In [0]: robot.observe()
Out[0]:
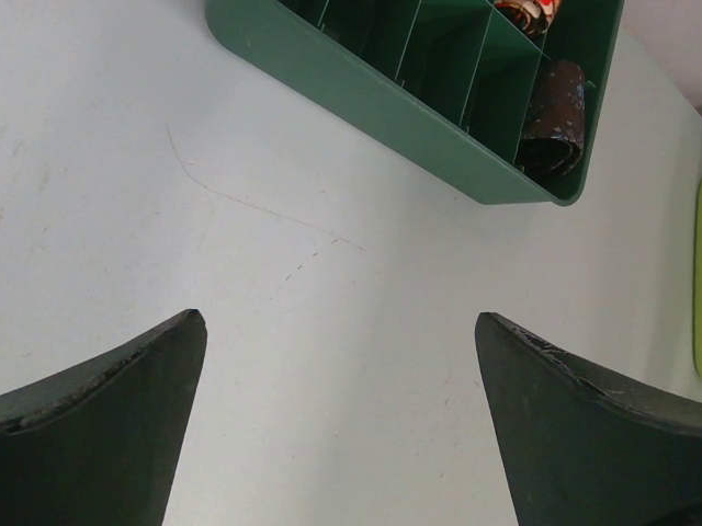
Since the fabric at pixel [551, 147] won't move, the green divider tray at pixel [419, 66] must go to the right in the image to meet it.
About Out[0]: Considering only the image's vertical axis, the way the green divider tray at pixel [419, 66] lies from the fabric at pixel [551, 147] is up.
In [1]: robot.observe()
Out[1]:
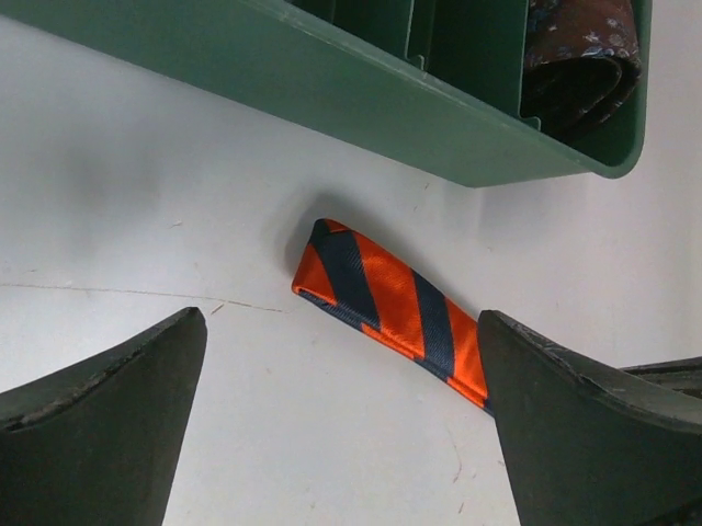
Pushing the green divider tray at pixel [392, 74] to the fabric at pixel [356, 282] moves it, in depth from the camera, farther
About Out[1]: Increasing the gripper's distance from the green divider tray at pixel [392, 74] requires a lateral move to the left.
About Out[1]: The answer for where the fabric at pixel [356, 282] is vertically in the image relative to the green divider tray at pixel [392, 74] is down.
